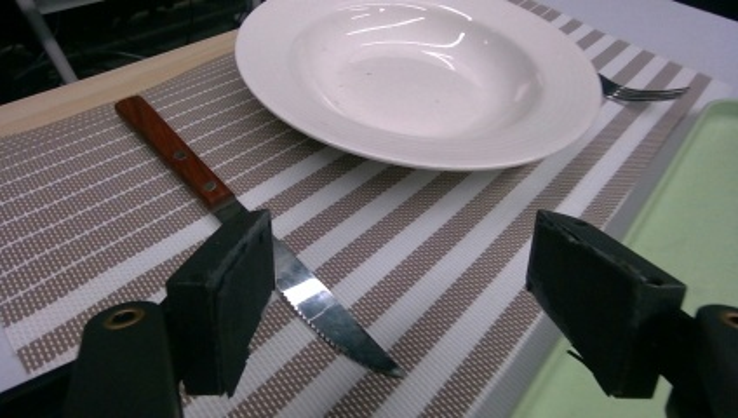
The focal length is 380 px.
Prompt: Tell me the distance from the viewpoint to the spot at <122, 267>. I need it in millimeters.
Response: 156 mm from the camera.

Prompt: Is the camera more than 410 mm away from the plate at <418, 79>? Write 1 for yes and 0 for no.
Response: 0

Prompt: How far off is the spot at <517, 91> from whoever took this picture (millimeters)?
Response: I'd say 236 mm.

Prompt: Please tell me the depth of the knife at <307, 291> as seen from the camera. I need it in millimeters.
Response: 156 mm or so.

Prompt: Length of the straight line joining the spot at <122, 267> and the knife at <307, 291> (millimeters)?
Response: That's roughly 78 mm.

Prompt: hey which is further back, the spot at <594, 46> or the spot at <439, 389>
Response: That's the spot at <594, 46>.

